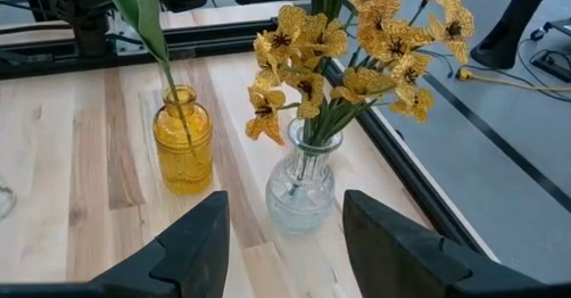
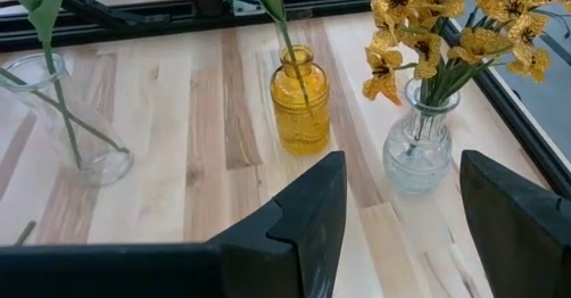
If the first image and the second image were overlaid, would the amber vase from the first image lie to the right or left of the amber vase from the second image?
left

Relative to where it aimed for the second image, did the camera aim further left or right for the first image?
right

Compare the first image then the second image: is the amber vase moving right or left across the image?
right

